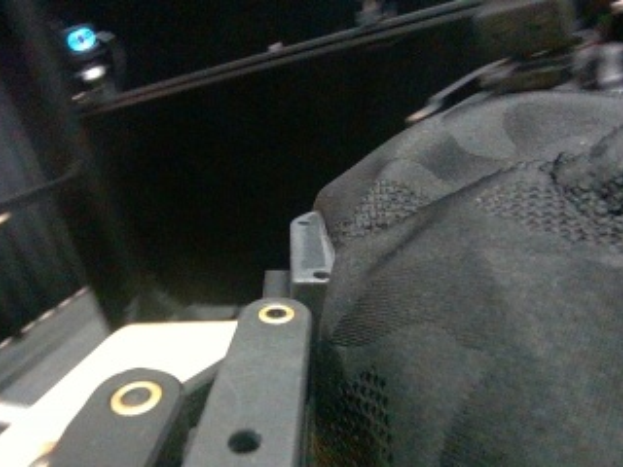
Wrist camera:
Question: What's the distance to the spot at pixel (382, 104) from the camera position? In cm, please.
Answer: approximately 97.5 centimeters

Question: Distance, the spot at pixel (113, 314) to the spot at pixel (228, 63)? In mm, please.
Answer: approximately 994 millimeters

